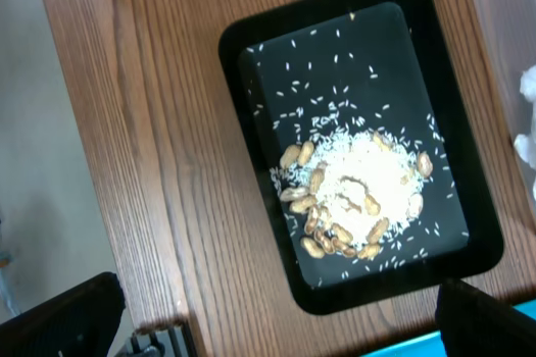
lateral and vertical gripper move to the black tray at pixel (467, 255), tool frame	7.0 in to the right, then 5.4 in down
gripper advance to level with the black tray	7.0 in
